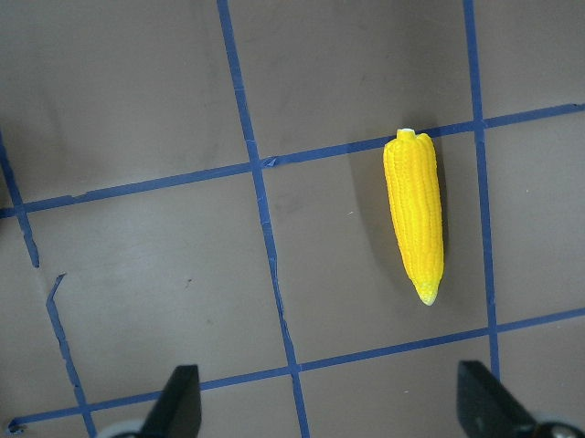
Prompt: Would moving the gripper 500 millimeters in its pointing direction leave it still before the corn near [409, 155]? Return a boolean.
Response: false

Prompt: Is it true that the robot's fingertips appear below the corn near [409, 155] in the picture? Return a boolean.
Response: true

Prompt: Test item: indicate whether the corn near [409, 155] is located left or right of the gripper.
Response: right

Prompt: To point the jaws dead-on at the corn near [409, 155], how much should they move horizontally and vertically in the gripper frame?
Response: 95 millimeters to the right and 94 millimeters up

